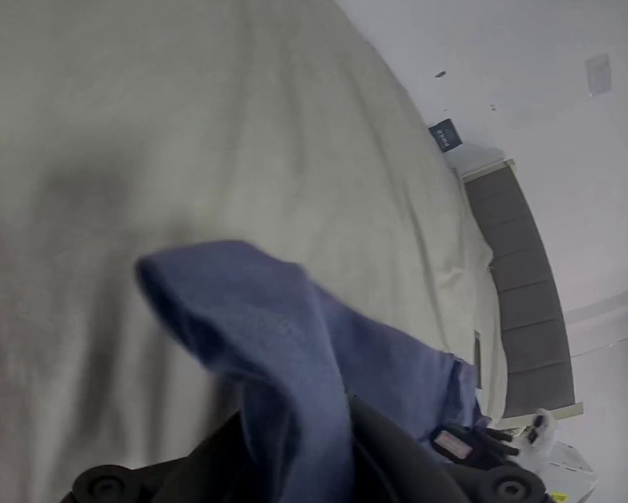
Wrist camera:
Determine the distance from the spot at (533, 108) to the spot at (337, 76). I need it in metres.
Approximately 1.216 metres
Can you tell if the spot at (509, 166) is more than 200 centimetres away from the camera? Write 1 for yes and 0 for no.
0
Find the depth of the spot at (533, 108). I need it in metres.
Approximately 0.943 metres
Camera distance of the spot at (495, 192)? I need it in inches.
Approximately 45.4 inches
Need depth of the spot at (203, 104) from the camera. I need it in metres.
Approximately 0.167 metres
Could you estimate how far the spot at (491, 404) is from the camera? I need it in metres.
Approximately 0.684 metres
